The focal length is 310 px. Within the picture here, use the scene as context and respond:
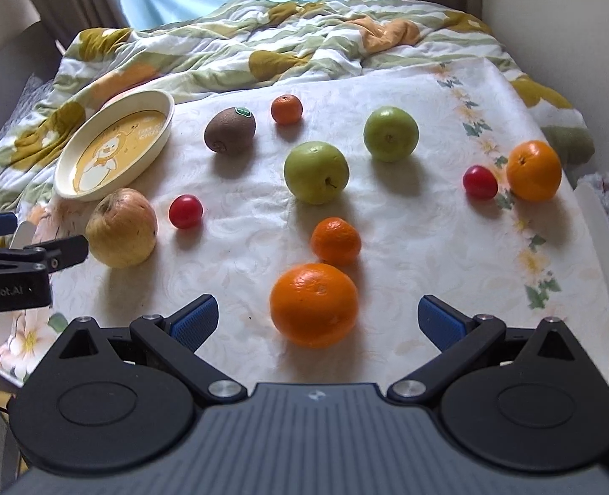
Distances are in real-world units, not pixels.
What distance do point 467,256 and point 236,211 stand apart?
0.202m

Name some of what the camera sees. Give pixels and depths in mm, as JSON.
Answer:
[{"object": "white cloth", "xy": [395, 234], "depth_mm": 246}, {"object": "kiwi", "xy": [230, 130], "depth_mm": 287}, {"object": "small mandarin", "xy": [336, 240], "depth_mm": 219}, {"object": "little mandarin", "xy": [286, 108], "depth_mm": 309}]

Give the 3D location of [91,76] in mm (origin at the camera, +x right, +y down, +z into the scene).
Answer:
(-769, -582, 795)

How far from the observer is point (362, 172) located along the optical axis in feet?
0.921

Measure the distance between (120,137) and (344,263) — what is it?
35.6cm

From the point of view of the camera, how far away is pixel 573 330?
0.572ft

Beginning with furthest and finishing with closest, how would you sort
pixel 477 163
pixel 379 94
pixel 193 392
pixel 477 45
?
pixel 477 45
pixel 379 94
pixel 477 163
pixel 193 392

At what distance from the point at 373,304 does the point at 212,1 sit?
1588 mm

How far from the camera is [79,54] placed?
76.5cm

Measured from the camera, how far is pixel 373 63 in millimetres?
698

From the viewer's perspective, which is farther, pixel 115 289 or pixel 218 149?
pixel 218 149

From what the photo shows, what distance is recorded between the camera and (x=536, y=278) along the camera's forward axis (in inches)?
8.08

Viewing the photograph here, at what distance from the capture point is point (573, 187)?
0.490 metres

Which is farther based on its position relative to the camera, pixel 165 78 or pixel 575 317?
pixel 165 78

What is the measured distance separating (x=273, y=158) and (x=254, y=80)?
0.505m

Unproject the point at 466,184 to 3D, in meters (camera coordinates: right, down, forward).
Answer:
(0.144, -0.054, 0.249)

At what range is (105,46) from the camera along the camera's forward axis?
2.492ft

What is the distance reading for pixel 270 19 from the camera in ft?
2.921
